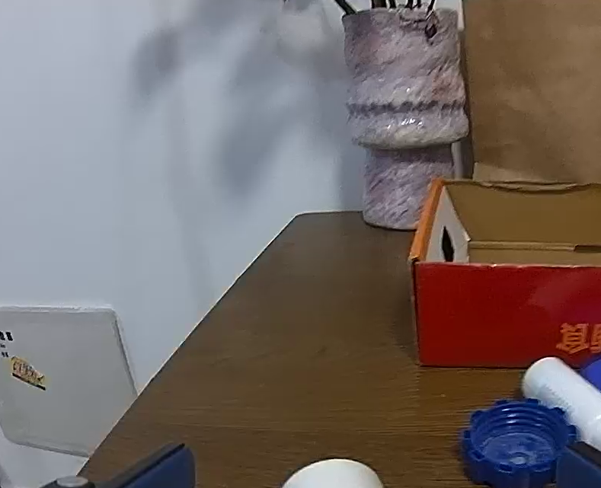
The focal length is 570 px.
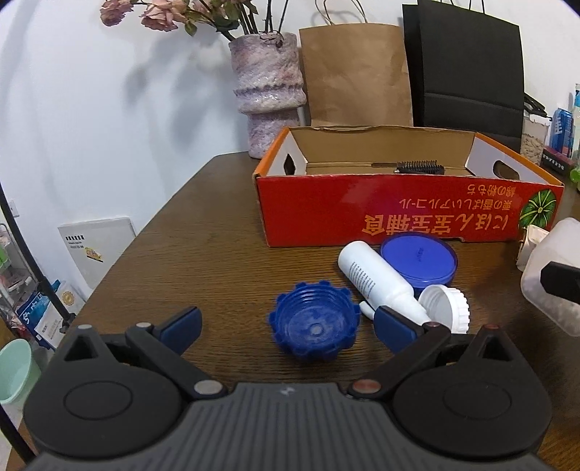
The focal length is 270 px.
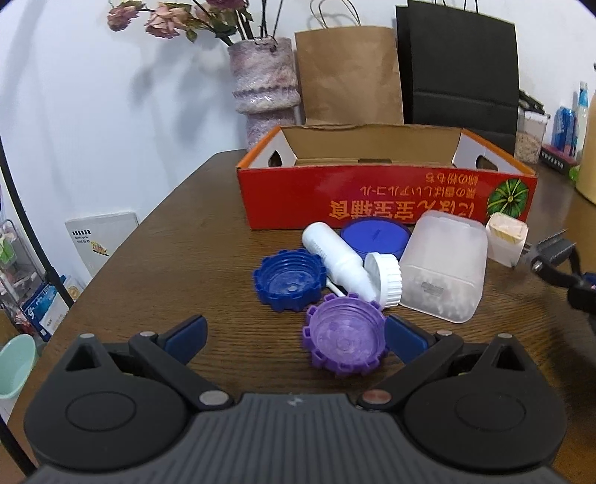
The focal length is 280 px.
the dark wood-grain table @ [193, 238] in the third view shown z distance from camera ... 0.301 meters
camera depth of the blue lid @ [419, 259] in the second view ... 0.193 meters
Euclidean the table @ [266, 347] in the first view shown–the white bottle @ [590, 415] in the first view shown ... 0.229 meters
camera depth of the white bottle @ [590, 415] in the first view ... 0.234 meters
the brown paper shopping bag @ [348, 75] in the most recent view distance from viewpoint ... 0.465 meters
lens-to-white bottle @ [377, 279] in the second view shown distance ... 0.168 meters
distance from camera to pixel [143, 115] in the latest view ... 0.605 meters
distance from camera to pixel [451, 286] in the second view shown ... 0.185 meters
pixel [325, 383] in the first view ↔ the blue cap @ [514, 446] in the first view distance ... 0.134 meters
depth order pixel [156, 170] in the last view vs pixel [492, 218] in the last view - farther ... pixel [156, 170] in the last view
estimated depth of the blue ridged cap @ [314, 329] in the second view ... 0.152 meters
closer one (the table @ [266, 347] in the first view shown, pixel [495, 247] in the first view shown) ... the table @ [266, 347] in the first view shown
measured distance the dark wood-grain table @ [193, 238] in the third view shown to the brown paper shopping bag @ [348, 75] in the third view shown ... 0.431 meters
